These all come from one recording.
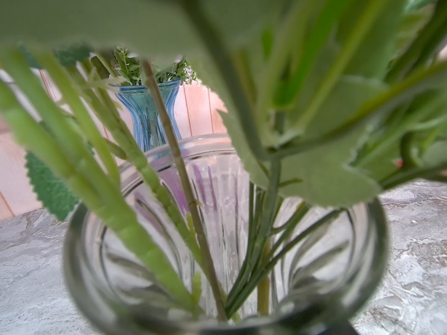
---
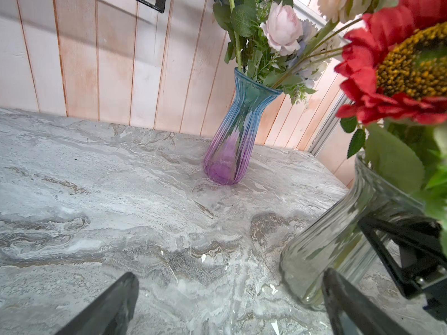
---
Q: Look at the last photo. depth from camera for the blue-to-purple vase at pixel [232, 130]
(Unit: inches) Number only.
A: 15
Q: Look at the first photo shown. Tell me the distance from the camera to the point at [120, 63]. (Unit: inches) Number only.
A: 10
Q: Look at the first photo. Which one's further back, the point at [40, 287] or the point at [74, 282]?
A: point at [40, 287]
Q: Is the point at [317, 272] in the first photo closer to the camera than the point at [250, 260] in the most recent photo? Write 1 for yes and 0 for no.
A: 1
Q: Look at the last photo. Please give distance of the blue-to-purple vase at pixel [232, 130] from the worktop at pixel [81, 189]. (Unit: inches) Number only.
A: 11
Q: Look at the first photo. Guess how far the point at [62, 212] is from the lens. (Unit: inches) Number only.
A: 3
